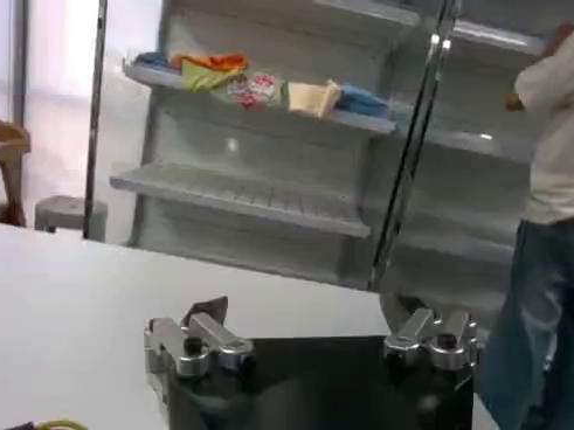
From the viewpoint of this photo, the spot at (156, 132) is 1.64 m away.
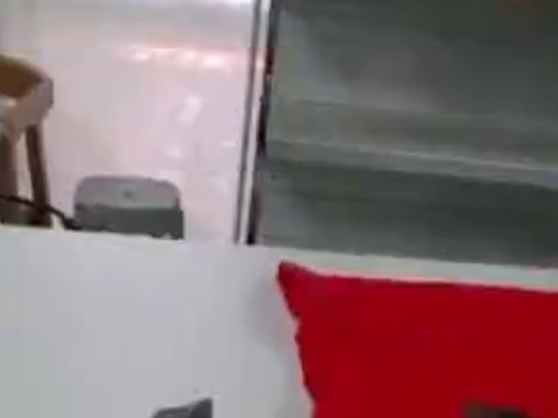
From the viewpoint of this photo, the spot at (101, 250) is 0.51 m away.
